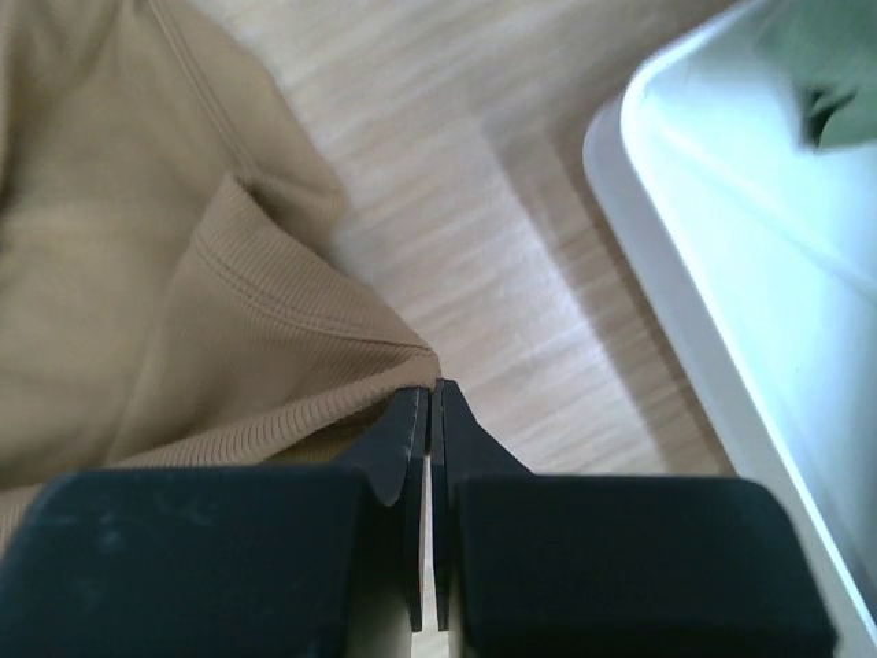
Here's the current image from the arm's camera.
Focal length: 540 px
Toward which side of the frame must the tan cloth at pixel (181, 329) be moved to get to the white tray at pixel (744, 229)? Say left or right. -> right
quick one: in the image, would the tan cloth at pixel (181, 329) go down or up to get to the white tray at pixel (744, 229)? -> up
